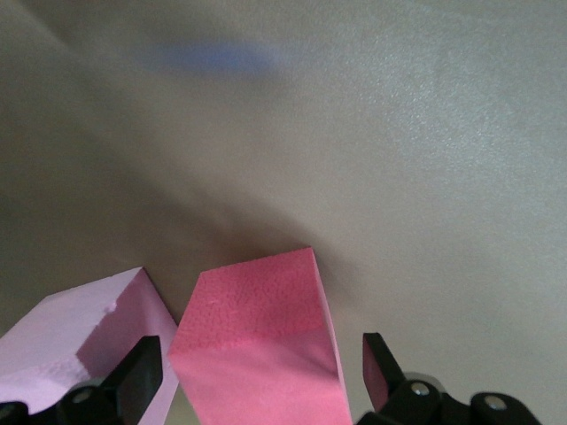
What distance separates the lilac block seen at 66,340 from the camera? Measure in inches.
5.2 in
Is the spot at 74,215 nearer the camera than the spot at 431,65 is?
no
How much distance separates the camera from the spot at 21,289? Measure in inches.
7.2 in
How far away from the viewer does the spot at 519,235 sit? Measure in inches.
6.8 in
